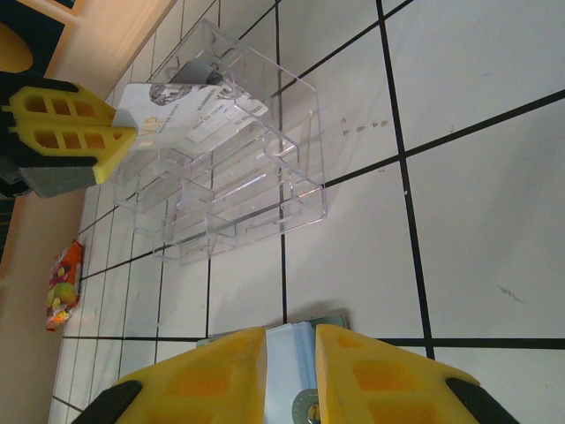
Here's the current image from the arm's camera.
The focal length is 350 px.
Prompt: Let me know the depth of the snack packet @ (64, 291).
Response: 59.6 cm

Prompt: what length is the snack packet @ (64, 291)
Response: 13.4 cm

